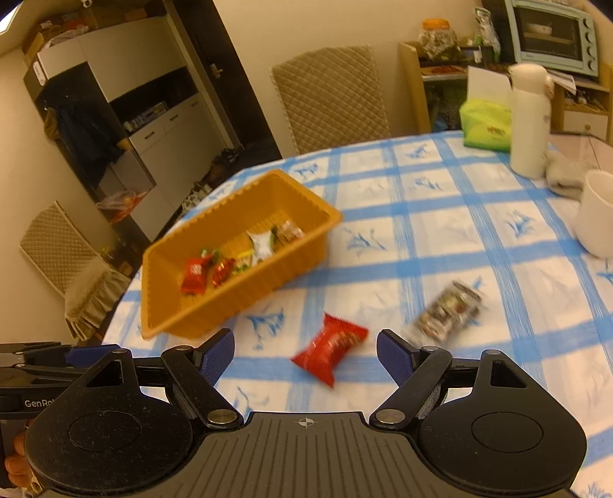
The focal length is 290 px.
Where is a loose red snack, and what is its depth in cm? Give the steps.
Location: (331, 347)
Edges: (310, 374), (347, 321)
Size in the image = sqrt((347 - 310)^2 + (374 - 321)^2) = 65 px
Actual size: about 6.1 cm
Distance from the camera = focal length * actual size / size in the image = 290 * 6.1 / 65 = 27.2 cm
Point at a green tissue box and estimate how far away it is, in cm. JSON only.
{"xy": [487, 125], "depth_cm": 39.4}
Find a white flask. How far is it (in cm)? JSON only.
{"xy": [531, 119], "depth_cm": 28.0}
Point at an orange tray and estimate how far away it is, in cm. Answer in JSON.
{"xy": [307, 245], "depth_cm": 32.8}
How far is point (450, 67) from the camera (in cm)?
73.5
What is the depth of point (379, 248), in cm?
35.4
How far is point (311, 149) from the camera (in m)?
1.189
